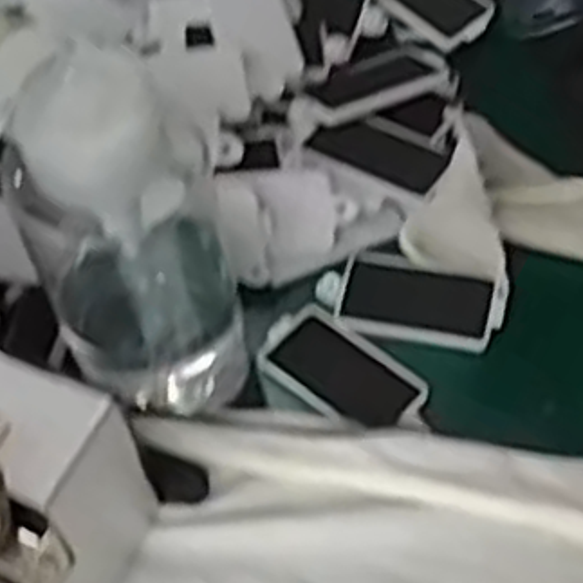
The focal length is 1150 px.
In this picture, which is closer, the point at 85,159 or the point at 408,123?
the point at 85,159

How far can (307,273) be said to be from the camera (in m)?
0.459

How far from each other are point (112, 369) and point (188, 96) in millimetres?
119

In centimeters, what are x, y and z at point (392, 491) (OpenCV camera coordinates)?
(3.5, 6.9, 39.3)

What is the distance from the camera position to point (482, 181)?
44.8 centimetres

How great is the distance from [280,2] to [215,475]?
21.2 centimetres

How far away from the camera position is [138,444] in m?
0.409

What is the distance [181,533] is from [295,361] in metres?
0.078

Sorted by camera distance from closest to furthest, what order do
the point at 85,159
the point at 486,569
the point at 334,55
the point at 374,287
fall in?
the point at 85,159 < the point at 486,569 < the point at 374,287 < the point at 334,55

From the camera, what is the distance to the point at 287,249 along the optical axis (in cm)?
45.6

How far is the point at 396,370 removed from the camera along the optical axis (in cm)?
43.0

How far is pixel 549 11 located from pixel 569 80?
2.2 cm

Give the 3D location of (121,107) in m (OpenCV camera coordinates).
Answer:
(-0.048, -0.052, 0.340)

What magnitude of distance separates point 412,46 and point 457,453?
0.664ft

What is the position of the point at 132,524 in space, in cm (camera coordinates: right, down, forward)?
(-5.5, 8.1, 40.0)

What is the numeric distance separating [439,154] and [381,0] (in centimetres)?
9.3

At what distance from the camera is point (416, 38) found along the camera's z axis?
51.8 cm

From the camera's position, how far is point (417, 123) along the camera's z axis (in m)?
0.476

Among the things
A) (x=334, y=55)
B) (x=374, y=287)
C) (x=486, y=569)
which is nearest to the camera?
(x=486, y=569)

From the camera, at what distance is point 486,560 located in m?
0.383

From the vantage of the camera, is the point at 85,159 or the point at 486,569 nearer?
the point at 85,159

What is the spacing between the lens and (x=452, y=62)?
51.2 cm
